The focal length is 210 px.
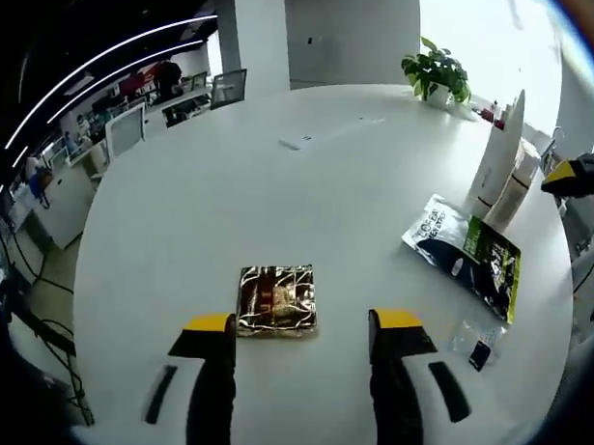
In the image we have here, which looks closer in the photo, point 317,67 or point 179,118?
point 179,118

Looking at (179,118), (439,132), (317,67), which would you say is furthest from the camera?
(317,67)

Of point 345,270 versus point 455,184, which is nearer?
point 345,270

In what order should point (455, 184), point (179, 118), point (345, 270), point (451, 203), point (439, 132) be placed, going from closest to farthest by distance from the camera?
point (345, 270)
point (451, 203)
point (455, 184)
point (439, 132)
point (179, 118)

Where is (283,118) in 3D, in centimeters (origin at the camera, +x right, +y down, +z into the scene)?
(-3.7, -27.2, 48.3)

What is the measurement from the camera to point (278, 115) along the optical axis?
0.505 m

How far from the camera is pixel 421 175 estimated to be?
26.3 cm

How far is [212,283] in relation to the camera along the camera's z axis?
0.167 metres

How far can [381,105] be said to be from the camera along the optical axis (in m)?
0.583

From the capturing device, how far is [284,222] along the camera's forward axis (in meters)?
0.214

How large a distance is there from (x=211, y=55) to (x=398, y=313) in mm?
4999

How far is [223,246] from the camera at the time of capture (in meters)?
0.196

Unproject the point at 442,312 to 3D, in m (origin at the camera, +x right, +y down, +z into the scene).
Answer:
(0.121, 0.076, 0.126)

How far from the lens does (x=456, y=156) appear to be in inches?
12.25

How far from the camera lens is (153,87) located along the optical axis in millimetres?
2174

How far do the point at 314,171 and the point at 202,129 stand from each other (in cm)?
41.8

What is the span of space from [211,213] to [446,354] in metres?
0.281

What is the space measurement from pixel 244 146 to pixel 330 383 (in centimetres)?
38.8

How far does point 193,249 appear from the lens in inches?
7.71

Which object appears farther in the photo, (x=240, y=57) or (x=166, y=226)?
(x=240, y=57)

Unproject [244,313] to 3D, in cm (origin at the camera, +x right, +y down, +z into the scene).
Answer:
(-4.1, 7.0, 14.4)

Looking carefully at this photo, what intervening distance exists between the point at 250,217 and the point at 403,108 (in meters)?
0.690

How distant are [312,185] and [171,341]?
233 mm
